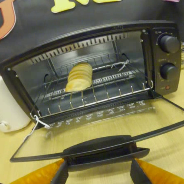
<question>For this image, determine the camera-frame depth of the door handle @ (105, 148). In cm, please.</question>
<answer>12.5</answer>
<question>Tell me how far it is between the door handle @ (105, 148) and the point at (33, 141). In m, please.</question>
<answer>0.195</answer>
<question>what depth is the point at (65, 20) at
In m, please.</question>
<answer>0.520</answer>
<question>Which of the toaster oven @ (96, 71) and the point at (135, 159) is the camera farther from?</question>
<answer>toaster oven @ (96, 71)</answer>
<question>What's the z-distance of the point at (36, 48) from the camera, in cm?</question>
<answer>18.2</answer>
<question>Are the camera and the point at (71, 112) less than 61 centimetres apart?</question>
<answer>yep</answer>
